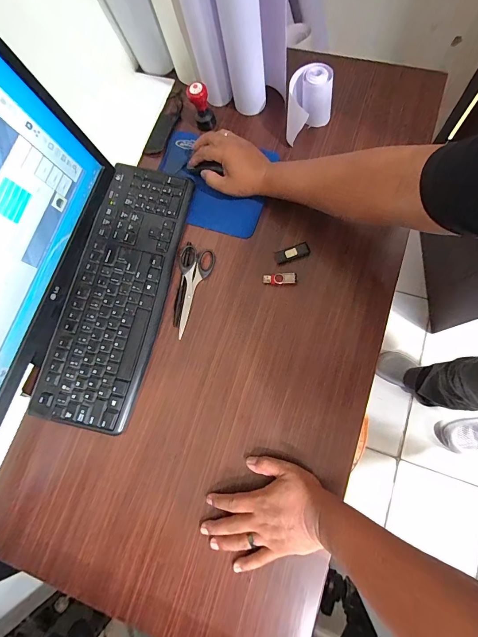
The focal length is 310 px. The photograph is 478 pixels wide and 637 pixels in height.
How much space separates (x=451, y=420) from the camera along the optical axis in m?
1.063

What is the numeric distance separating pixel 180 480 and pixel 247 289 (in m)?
0.305

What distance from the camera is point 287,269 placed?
505 millimetres

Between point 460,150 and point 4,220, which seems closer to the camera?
point 460,150

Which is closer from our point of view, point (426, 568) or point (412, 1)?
point (426, 568)

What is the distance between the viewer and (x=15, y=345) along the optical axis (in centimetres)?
43.6

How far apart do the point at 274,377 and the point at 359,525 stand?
0.679ft

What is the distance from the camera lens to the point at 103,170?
1.606ft

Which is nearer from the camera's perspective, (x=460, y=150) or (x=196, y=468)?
(x=460, y=150)

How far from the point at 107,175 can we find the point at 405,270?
1.096 metres

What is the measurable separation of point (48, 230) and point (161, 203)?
7.25 inches

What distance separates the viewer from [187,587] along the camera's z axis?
1.462 ft

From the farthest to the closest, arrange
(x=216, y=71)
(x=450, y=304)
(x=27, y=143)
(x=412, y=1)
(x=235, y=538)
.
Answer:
1. (x=450, y=304)
2. (x=412, y=1)
3. (x=216, y=71)
4. (x=235, y=538)
5. (x=27, y=143)

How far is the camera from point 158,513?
46.8 cm

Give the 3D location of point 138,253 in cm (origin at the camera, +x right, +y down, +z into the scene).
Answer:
(-16.6, -11.1, 53.0)

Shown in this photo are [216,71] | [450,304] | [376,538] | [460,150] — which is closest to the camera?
[460,150]

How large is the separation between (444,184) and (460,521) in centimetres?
125.0

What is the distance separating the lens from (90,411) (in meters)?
0.488

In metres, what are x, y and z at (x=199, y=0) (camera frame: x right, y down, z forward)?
(-0.056, -0.464, 0.441)

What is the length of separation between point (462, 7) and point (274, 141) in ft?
2.274

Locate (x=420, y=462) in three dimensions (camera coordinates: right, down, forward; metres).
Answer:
(0.640, 0.503, 1.080)

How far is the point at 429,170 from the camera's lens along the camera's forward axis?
306 millimetres

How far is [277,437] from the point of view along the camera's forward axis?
0.464m
